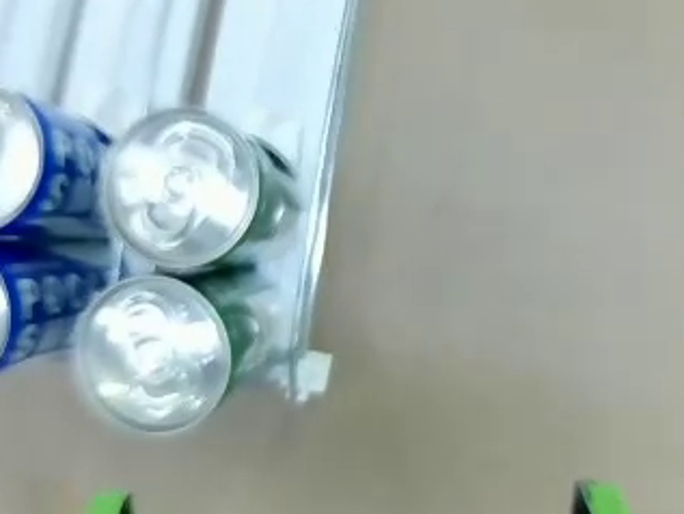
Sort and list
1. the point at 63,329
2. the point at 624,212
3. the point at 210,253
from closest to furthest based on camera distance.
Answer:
the point at 210,253 < the point at 63,329 < the point at 624,212

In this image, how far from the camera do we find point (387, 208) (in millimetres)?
379

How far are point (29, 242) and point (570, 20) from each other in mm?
275

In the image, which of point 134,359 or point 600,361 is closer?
point 134,359

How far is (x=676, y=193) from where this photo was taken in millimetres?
369

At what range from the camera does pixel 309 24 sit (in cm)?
37.4

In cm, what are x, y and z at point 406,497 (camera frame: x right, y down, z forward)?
(3.2, 12.1, 38.0)

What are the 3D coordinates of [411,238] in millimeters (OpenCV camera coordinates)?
(33, -9, 378)

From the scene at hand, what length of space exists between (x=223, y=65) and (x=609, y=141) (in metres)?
0.195

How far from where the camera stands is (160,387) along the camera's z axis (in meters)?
0.242

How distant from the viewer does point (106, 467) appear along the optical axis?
1.282ft

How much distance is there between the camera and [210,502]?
0.387 meters

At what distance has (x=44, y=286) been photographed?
0.276 meters

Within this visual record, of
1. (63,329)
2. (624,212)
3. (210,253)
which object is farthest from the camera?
(624,212)

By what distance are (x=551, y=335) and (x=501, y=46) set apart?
0.145m

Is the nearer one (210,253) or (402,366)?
(210,253)

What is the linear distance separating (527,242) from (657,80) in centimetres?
10.8

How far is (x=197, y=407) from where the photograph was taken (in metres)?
0.243

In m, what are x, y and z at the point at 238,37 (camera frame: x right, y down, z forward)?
(-0.052, -0.108, 0.376)

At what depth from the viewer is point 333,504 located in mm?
383

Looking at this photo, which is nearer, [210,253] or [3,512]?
[210,253]

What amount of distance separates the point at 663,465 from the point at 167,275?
0.274 metres

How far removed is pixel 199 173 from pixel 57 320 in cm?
9.6
